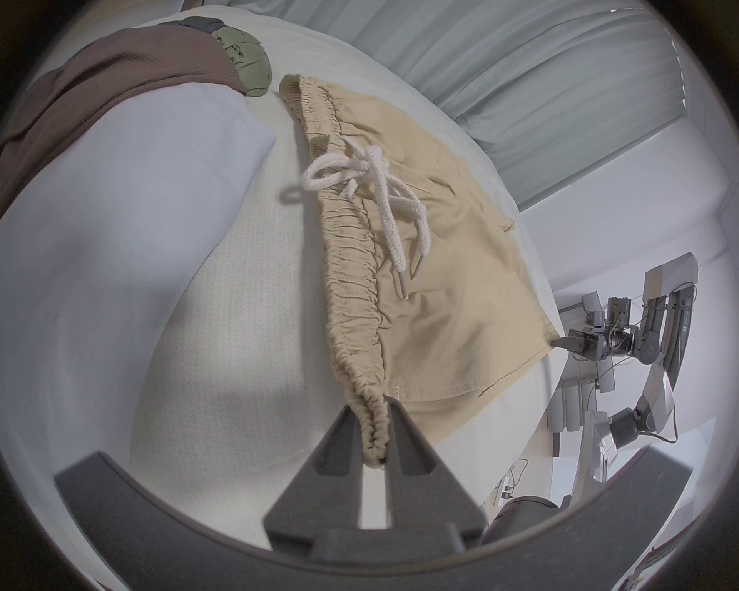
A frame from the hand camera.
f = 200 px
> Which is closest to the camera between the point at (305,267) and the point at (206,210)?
The point at (206,210)
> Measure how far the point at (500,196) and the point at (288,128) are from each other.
About 804 millimetres
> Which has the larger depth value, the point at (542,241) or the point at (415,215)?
The point at (542,241)
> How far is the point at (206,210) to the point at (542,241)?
About 2378 millimetres
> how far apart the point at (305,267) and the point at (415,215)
About 81 millimetres
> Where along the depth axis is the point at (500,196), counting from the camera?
About 637 millimetres
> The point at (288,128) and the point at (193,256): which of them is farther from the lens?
The point at (288,128)
